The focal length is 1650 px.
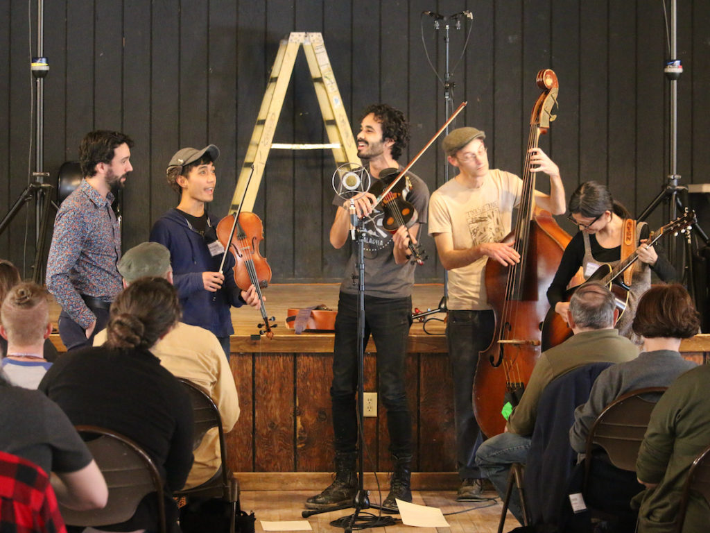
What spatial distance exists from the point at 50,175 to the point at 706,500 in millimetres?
8699

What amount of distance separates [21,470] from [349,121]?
9495 mm

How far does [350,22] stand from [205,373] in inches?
294

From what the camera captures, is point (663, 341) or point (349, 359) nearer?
point (663, 341)

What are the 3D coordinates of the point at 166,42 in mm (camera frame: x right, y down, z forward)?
(-1343, -1589, 11756)

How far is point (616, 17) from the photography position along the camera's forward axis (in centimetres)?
1209

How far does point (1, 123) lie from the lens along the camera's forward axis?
1176 cm

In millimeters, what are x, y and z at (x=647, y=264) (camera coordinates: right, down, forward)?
(1043, -9, 5904)

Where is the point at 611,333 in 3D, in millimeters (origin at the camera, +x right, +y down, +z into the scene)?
(729, 190, 4708)

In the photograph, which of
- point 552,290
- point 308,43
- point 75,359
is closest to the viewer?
point 75,359

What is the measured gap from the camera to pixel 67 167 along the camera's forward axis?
10993 mm

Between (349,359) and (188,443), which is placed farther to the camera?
(349,359)

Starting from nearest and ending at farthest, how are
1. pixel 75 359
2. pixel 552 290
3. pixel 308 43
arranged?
1. pixel 75 359
2. pixel 552 290
3. pixel 308 43

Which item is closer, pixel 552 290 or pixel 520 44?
pixel 552 290

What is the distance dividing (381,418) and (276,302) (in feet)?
9.29

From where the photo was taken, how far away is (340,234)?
6.34 metres

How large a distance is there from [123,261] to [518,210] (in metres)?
1.73

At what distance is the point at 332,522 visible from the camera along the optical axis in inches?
241

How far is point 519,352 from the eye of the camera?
6.03m

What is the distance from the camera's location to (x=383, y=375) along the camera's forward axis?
21.0 ft

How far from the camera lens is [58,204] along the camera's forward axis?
36.6ft

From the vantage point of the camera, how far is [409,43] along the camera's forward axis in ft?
39.1

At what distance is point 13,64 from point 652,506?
8598 millimetres
